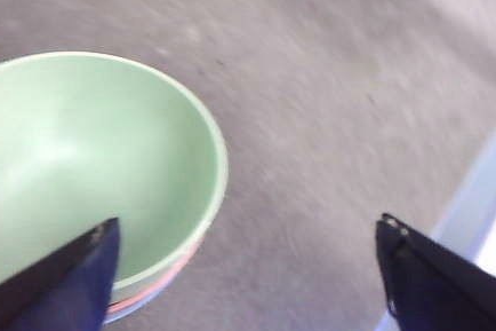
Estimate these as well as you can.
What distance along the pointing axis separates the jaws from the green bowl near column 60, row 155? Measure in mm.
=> That'd be 197 mm.
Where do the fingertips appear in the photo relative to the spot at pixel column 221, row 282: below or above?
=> In the photo, the fingertips are above the spot at pixel column 221, row 282.
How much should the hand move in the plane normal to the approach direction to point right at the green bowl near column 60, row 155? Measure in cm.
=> Go 12.4 cm left and 6.4 cm down.
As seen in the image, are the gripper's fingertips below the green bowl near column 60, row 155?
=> Yes.
